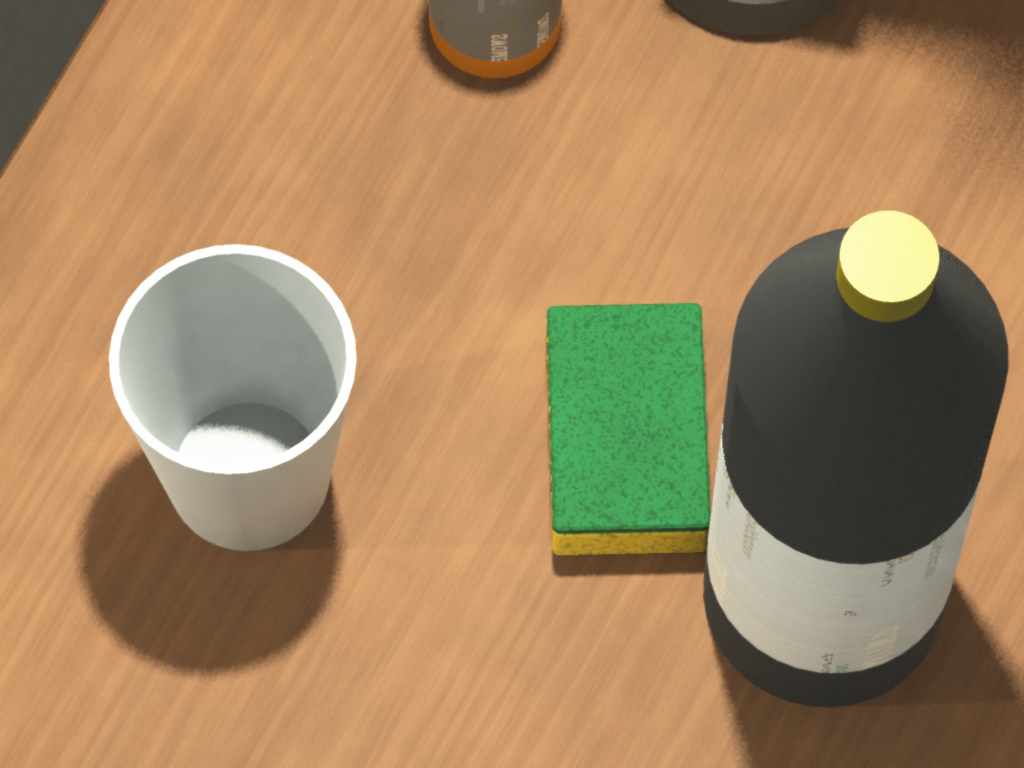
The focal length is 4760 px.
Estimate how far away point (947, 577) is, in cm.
164.0
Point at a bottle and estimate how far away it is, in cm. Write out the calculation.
Pixel: (850, 459)
Edge pixels: (721, 432), (978, 483)
Size in pixels = √((978 - 721)² + (483 - 432)²) = 262 px
Actual size ≈ 8.5 cm
Depth = focal length × actual size / size in pixels = 4760 × 8.5 / 262 = 154.4 cm
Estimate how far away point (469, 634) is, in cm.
172.3
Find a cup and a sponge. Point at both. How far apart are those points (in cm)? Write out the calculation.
Cup: at (236, 389), depth ≈ 174.2 cm
Sponge: at (627, 429), depth ≈ 172.1 cm
Difference in the image plane ≈ 14.3 cm
Depth difference = 174.2 - 172.1 = 2.1 cm
Total distance = √(difference in the image plane² + depth difference²) = √(14.3² + 2.1²) = 14.5 cm
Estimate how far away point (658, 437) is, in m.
1.720
